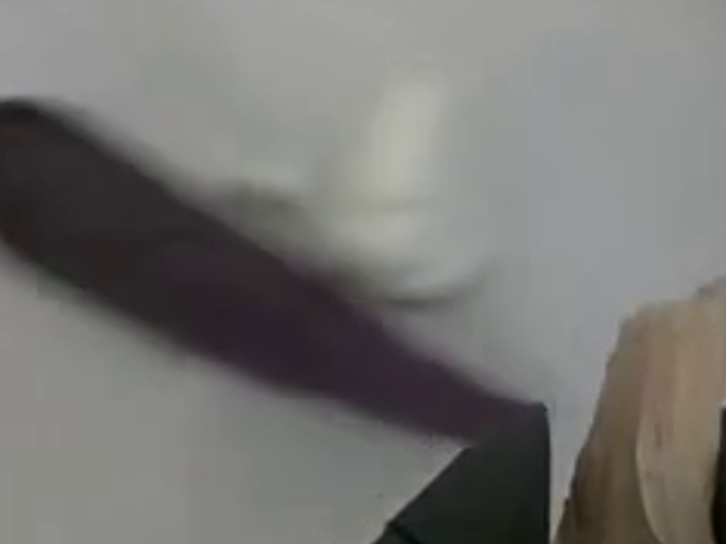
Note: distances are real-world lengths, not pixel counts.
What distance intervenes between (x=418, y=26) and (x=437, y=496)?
0.757 ft

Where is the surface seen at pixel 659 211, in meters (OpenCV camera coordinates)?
(0.088, -0.018, 0.287)

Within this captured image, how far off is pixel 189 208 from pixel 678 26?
0.508ft

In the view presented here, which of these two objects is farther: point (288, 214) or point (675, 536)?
point (288, 214)

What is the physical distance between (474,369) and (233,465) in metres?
0.070

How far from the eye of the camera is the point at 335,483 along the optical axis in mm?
277

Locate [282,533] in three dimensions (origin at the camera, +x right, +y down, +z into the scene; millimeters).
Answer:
(-20, 70, 275)

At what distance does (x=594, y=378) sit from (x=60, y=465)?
145 mm

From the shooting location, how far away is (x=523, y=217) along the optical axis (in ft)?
0.939

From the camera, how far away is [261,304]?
25.3 cm

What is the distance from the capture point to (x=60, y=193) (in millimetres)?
250

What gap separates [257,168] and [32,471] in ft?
0.323

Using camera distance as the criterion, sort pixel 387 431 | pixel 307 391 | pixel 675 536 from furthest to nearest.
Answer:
pixel 387 431
pixel 307 391
pixel 675 536

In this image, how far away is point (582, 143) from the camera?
0.948 feet

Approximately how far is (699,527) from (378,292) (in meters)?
0.200

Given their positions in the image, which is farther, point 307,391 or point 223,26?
point 223,26

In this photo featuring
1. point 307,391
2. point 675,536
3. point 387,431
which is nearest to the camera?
point 675,536

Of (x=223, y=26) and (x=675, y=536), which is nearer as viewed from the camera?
(x=675, y=536)

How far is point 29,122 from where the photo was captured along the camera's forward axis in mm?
252

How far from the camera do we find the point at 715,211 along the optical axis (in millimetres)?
287

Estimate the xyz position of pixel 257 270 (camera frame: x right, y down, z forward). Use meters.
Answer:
(-0.024, 0.000, 0.252)

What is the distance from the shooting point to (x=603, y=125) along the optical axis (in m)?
0.290

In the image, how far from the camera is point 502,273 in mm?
284
